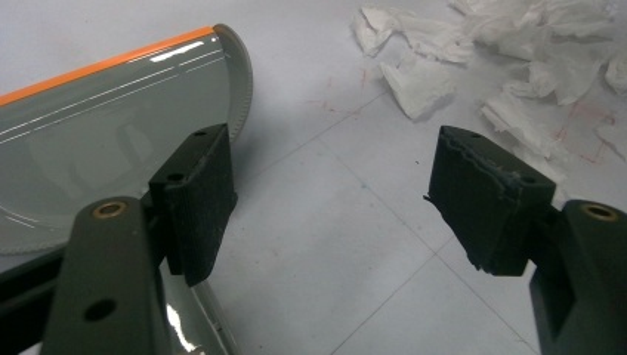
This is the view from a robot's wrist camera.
**Which has the larger distance to the camera, pixel (271, 95) or pixel (194, 335)?**
pixel (271, 95)

**Which has the larger distance to the camera, pixel (334, 33) or pixel (400, 119)?**
pixel (334, 33)

**Which has the larger distance to the camera, pixel (150, 101) or pixel (80, 185)?**
pixel (150, 101)

**How far is pixel (80, 185) from pixel (150, 101)?**
0.066 m

